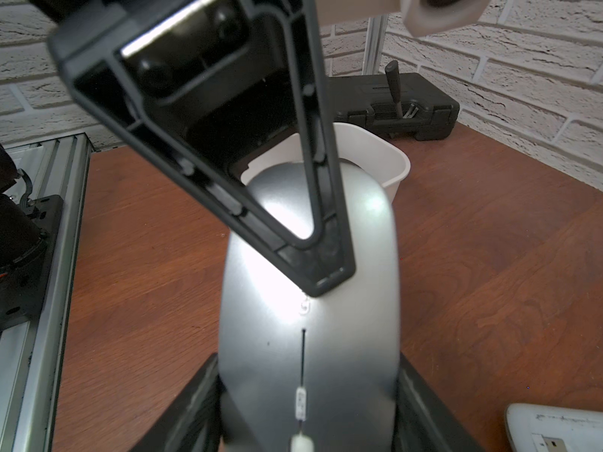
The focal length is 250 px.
I'd like to know which is nearer the camera: the flat silver mouse at column 308, row 312 or the spot at pixel column 413, row 349. Tell me briefly. Looks like the flat silver mouse at column 308, row 312.
The spot at pixel column 229, row 280 — depth? Measure in centimetres. Tell me briefly. Around 8.4 centimeters.
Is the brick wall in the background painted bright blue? No, the brick wall is white or light grey.
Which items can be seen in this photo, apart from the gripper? Computer mouse, white container, black case-like object, white-edged device
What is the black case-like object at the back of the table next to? A brick wall
Give the 3D distance separating the spot at pixel column 267, row 313 and the flat silver mouse at column 308, row 312. Measure in centimetres. Tell me briefly. 1.3 centimeters
What's the straight distance from the spot at pixel column 413, row 349 over to the spot at pixel column 67, row 338? Measure in centimetres. Tell me briefly. Roughly 32.1 centimeters in a straight line.
